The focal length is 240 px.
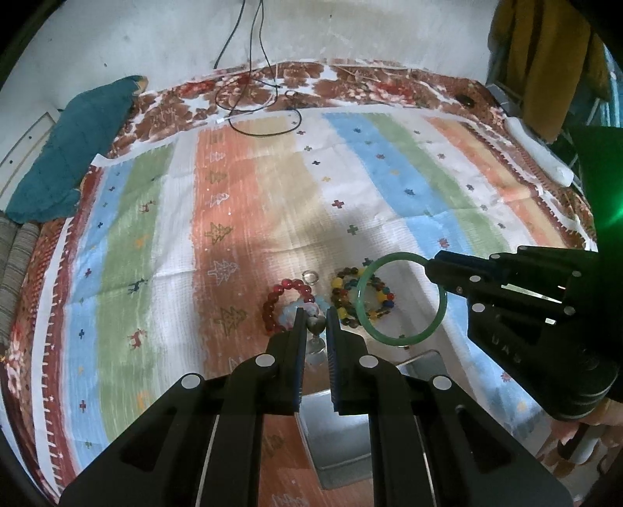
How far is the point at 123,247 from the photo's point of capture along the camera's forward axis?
0.307m

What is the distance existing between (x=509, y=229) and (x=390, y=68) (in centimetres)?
81.2

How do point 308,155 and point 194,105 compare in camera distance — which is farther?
point 194,105

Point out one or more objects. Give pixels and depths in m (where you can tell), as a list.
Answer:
- dark red beaded bracelet [273, 300]
- multicoloured beaded bracelet [347, 300]
- small clear ring [310, 276]
- shiny metal tray [335, 429]: 0.204 m
- pale beaded strand [289, 314]
- striped patterned cloth [273, 187]: 0.390 m

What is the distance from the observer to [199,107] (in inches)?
21.61

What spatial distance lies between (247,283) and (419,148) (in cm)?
49.9

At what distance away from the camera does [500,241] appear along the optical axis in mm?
362

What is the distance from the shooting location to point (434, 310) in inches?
11.11

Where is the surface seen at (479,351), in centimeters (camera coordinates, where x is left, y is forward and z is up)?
(-21.9, 24.9, -12.6)

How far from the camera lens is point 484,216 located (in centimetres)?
39.5

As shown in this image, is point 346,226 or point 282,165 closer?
point 346,226

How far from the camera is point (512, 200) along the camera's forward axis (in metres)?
0.440

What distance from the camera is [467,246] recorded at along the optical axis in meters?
0.347

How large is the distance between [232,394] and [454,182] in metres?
0.542

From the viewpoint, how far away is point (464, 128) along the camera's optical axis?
633mm

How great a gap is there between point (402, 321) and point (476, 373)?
129 mm

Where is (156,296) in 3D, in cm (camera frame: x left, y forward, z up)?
(21.4, 26.8, -5.3)

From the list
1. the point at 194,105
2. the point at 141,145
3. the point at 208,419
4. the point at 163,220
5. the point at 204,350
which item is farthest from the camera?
the point at 194,105
